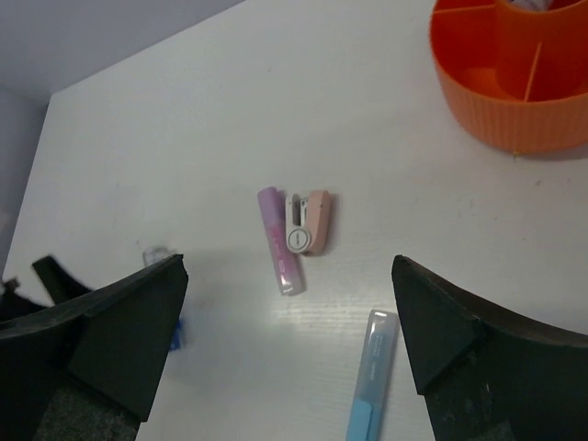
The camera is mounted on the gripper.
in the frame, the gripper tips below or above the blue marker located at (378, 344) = above
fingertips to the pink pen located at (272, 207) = 24.0 centimetres
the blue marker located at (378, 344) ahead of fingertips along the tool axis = 3.5 centimetres
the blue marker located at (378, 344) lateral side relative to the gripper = right
